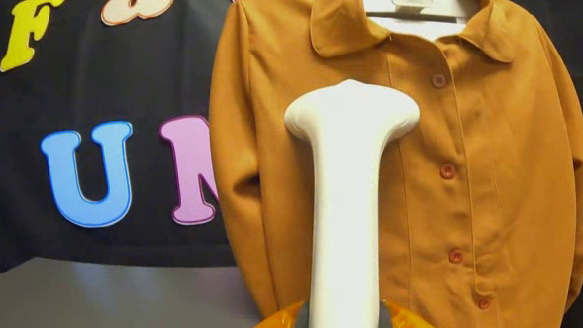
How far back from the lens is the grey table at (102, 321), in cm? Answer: 29.4
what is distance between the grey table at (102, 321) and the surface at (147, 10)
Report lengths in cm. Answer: 88.3
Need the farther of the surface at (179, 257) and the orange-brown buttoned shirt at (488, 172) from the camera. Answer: surface at (179, 257)
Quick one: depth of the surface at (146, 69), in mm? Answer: 788
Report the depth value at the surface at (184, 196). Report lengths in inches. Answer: 31.8
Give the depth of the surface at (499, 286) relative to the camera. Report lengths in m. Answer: 0.279
